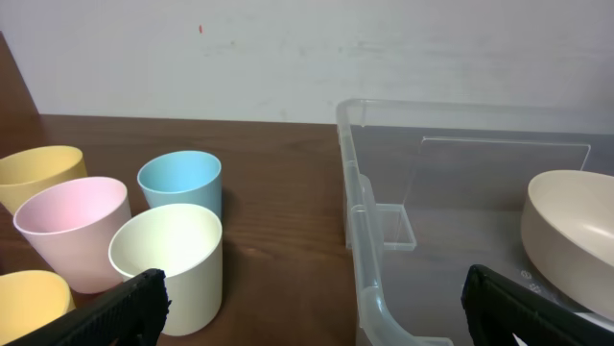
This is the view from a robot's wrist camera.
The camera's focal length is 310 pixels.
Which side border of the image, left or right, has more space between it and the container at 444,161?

Left

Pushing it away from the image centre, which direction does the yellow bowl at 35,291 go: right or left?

Left

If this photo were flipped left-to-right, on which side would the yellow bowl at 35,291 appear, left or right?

Right

